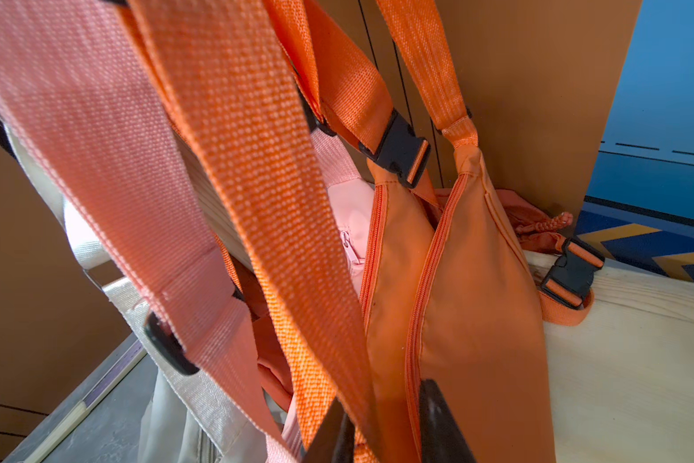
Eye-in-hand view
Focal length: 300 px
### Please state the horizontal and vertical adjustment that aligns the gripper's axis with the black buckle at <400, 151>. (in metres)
Right by 0.008 metres, up by 0.032 metres.

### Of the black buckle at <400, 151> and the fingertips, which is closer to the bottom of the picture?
The fingertips.

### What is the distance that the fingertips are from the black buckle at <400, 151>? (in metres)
Approximately 0.181 metres.

